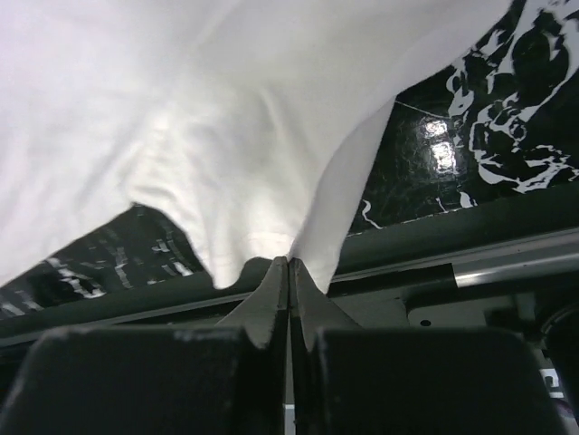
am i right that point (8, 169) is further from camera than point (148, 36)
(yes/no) Yes.
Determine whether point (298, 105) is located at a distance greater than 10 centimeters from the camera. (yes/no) Yes.
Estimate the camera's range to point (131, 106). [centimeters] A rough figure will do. 19 centimeters.
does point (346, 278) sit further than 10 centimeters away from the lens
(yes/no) Yes.
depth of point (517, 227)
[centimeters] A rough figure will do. 19 centimeters.
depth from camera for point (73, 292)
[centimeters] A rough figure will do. 31 centimeters.
